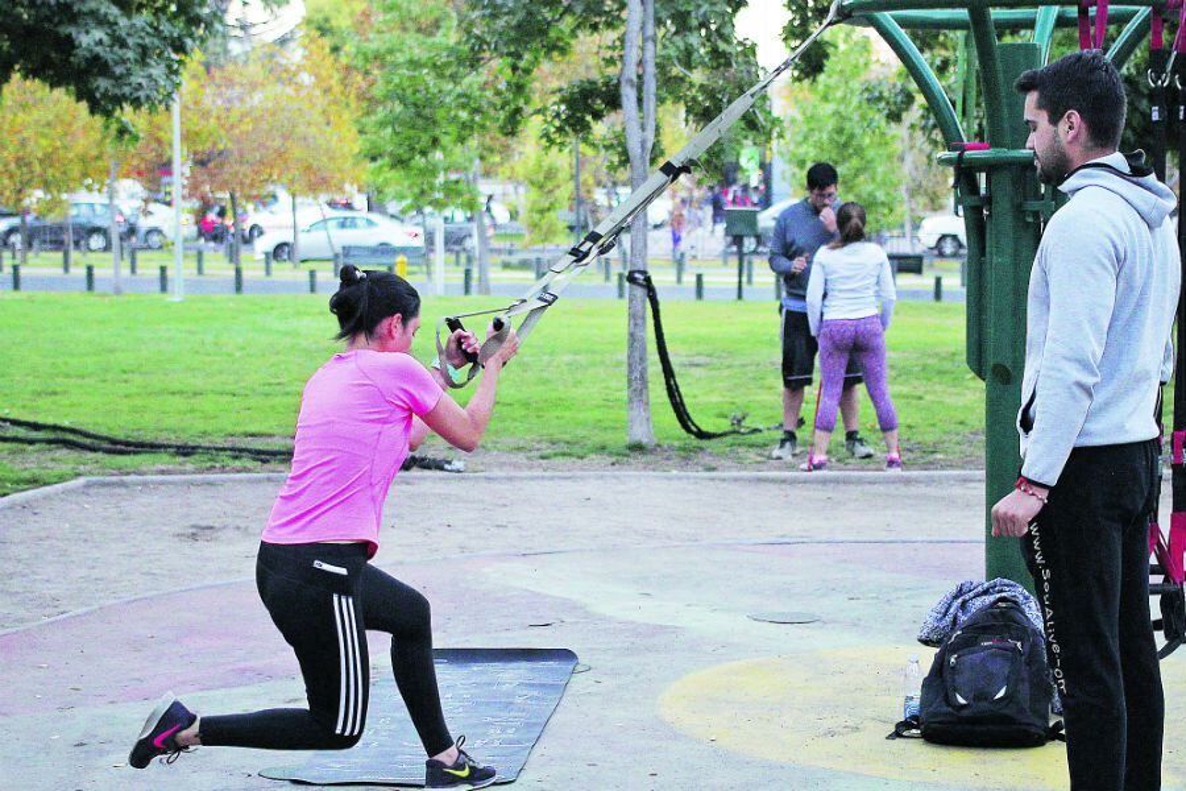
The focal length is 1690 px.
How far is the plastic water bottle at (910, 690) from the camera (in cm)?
561.3
